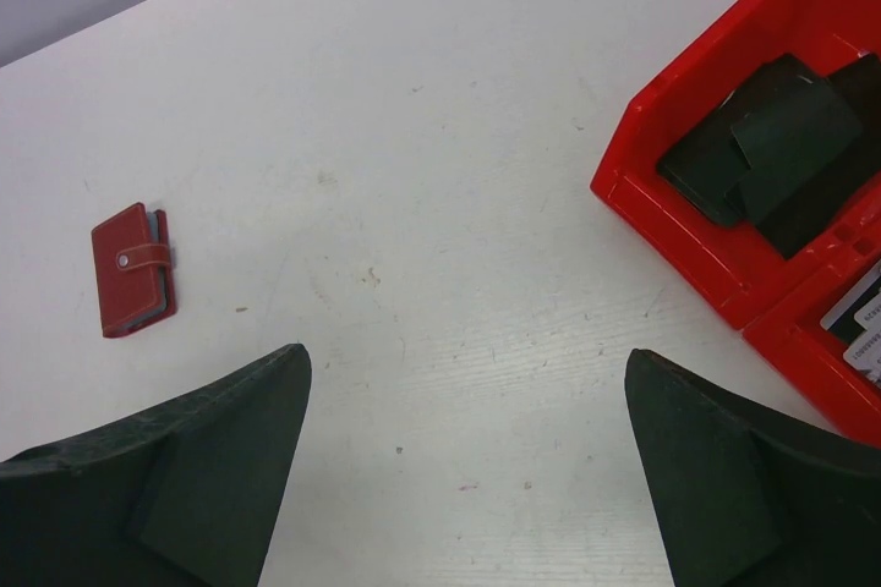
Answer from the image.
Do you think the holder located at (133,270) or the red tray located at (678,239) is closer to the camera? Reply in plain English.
The red tray is nearer the lens.

